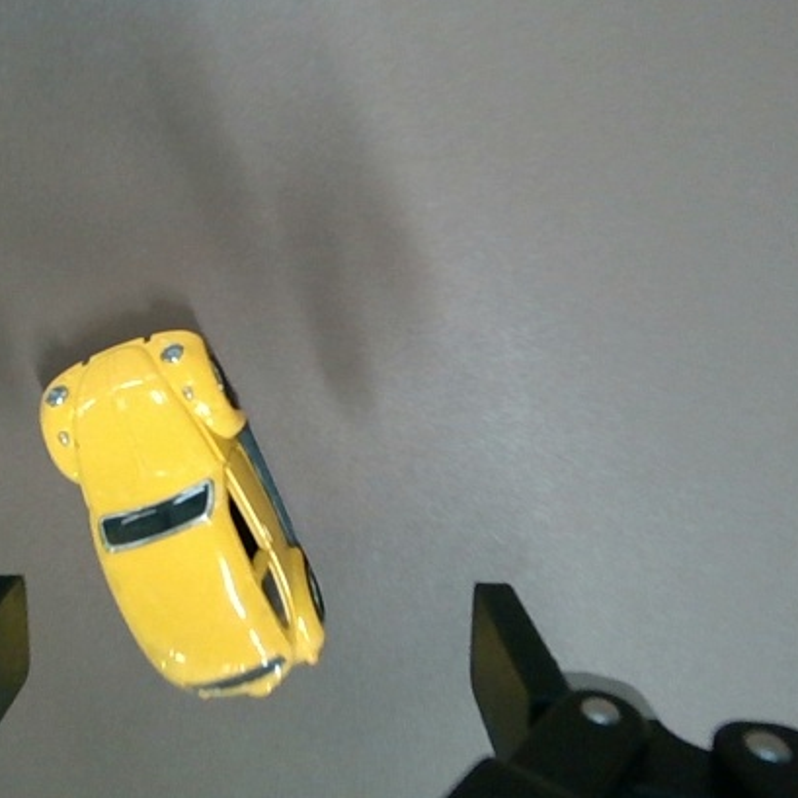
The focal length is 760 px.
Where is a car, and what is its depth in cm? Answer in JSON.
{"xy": [180, 516], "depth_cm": 17.5}
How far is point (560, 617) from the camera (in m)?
0.23
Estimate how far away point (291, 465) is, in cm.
21.4
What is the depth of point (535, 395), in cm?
21.0
